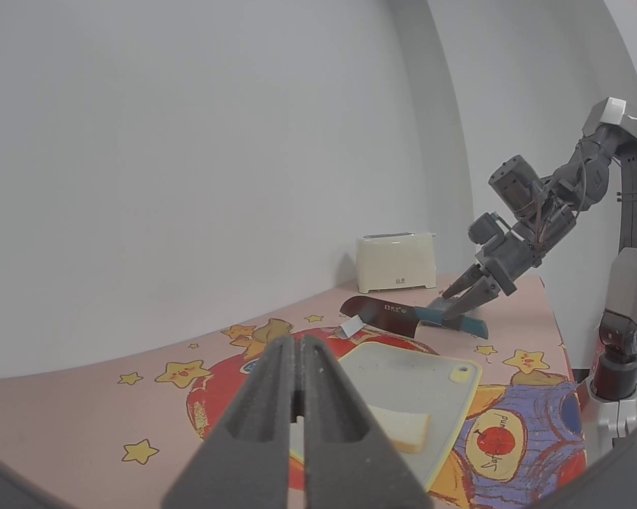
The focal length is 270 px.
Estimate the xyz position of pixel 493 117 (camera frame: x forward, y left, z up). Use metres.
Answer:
(1.296, -1.075, 0.765)

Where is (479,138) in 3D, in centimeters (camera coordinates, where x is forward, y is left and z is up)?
(137.5, -98.7, 65.1)

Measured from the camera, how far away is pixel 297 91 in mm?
712

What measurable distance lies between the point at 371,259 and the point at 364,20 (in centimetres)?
133.3

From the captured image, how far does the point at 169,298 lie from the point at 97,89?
0.415 metres

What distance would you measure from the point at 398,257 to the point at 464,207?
3.438 ft

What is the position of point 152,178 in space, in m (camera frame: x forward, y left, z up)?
(0.420, 0.307, 0.133)

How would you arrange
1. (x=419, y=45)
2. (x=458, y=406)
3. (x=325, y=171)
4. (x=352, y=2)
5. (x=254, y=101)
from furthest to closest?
(x=419, y=45) → (x=352, y=2) → (x=325, y=171) → (x=254, y=101) → (x=458, y=406)

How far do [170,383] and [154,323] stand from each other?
0.144 meters

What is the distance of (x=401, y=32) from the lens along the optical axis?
147.7 centimetres

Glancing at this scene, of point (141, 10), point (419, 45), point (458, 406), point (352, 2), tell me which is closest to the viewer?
point (458, 406)

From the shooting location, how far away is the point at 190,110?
18.22 inches

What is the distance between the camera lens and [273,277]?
666mm

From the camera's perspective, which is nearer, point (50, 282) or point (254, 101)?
point (50, 282)

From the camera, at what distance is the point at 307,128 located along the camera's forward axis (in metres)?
0.751

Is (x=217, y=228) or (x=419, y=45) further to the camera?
(x=419, y=45)

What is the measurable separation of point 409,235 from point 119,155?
2.412 ft

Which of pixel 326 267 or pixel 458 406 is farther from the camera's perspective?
pixel 326 267

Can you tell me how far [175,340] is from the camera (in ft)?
1.542

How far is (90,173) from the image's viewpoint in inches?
13.04

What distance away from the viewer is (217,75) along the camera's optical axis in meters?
0.501

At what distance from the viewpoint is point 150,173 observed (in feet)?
1.367

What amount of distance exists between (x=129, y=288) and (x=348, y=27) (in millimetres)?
1348
